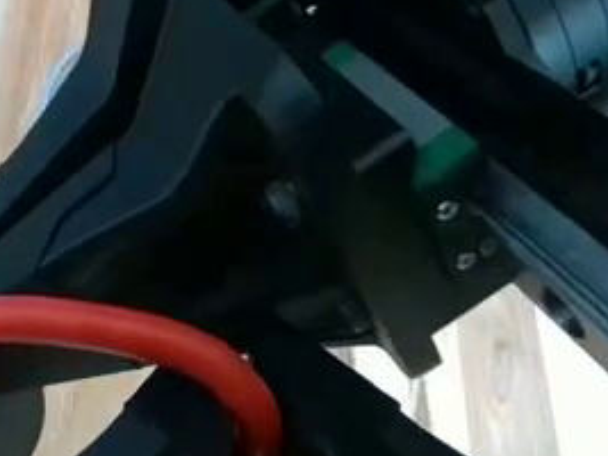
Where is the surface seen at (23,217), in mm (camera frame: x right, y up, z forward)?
(-41, 2, 104)

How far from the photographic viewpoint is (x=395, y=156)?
0.083 m

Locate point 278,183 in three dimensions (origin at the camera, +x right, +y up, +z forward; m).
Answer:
(-0.003, 0.006, 0.092)

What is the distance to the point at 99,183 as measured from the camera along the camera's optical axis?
95 mm

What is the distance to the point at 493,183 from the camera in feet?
0.289

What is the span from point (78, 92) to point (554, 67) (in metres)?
0.065

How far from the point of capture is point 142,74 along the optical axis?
0.347ft

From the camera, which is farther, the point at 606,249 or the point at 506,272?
the point at 506,272

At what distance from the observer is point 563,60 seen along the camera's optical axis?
0.098 m

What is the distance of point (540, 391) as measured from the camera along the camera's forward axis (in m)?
0.332

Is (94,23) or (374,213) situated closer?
(374,213)

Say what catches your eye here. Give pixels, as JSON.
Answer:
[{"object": "red cord", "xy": [251, 404]}]

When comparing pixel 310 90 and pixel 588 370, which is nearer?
pixel 310 90

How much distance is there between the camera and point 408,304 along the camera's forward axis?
0.098 metres

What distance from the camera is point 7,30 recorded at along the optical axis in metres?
0.289

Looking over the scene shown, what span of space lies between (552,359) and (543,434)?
3.5 centimetres

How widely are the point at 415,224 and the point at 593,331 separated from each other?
2.1 cm
